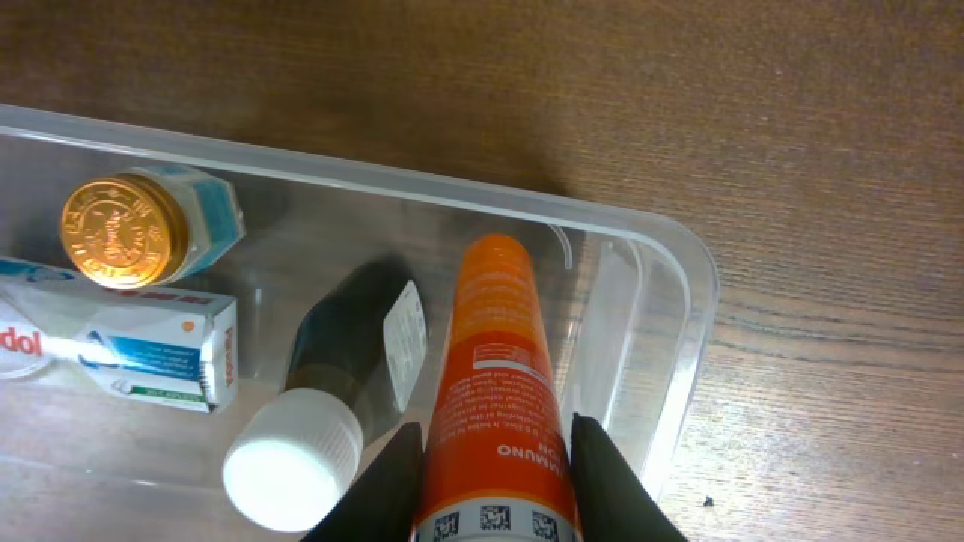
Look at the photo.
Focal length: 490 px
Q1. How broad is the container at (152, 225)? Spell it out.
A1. Forty-two millimetres

